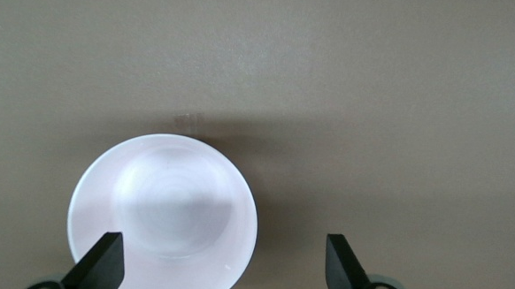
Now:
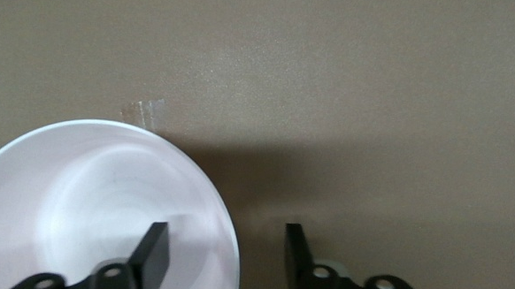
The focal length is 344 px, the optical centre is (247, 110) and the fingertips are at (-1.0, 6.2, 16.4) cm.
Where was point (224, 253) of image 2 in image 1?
[246, 212]
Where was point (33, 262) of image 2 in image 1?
[110, 218]
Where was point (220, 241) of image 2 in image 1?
[243, 206]
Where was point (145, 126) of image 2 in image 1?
[191, 132]
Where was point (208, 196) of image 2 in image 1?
[234, 178]
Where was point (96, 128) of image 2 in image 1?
[159, 138]
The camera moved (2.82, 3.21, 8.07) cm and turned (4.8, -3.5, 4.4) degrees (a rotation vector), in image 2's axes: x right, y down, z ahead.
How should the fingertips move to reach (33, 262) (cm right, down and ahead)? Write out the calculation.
Match in image 1: (110, 218)
Lens distortion: small
Corrected for the turn = (110, 218) rotated by (-4.8, 3.5, -4.4) degrees = (140, 257)
Parallax in x = 140 - 33 = 107 px
Pixels from centre = 140 - 247 = -107 px
Depth = (focal length * move right - pixels from centre * move ahead) / parallax = (344 * 2.82 - (-107) * 8.07) / 107 = (970.08 - (-863.49)) / 107 = 1833.57 / 107 = 17.1 cm
Right of the camera: about -10.8 cm
Down from the camera: about 7.6 cm
Offset = (right, down, depth) - fingertips = (-10.8, 7.6, 17.1) - (-1.0, 6.2, 16.4) = (-9.8, 1.4, 0.7) cm
Between the fingers? no
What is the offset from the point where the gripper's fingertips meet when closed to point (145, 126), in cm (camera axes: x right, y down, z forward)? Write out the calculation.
Match in image 1: (191, 132)
Lens distortion: small
Corrected for the turn = (191, 132) rotated by (-4.8, 3.5, -4.4) degrees = (215, 164)
Parallax in x = 215 - 145 = 70 px
Pixels from centre = 215 - 247 = -32 px
Depth = (focal length * move right - pixels from centre * move ahead) / parallax = (344 * 2.82 - (-32) * 8.07) / 70 = (970.08 - (-258.24)) / 70 = 1228.32 / 70 = 17.5 cm
Right of the camera = (x - centre x) * depth / focal length = (145 - 247) * 17.5 / 344 = -5.2 cm
Down from the camera = (y - centre y) * depth / focal length = (126 - 110) * 17.5 / 344 = 0.8 cm
Offset = (right, down, depth) - fingertips = (-5.2, 0.8, 17.5) - (-1.0, 6.2, 16.4) = (-4.2, -5.4, 1.1) cm
Between the fingers? no
